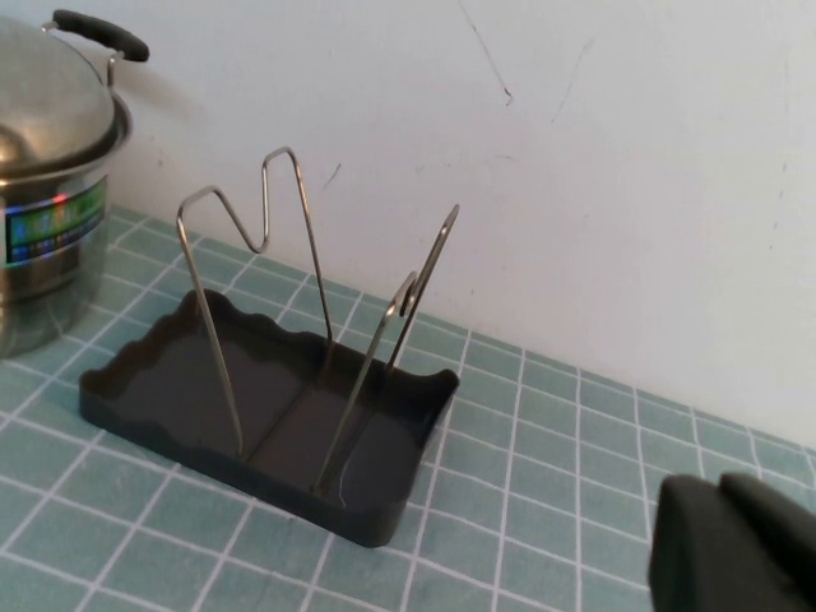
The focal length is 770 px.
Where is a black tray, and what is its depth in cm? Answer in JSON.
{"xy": [157, 395], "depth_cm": 47.6}
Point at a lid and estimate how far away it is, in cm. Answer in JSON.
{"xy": [58, 109], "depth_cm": 44.3}
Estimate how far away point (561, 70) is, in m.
0.533
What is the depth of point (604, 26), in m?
0.514
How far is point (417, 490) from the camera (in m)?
0.472
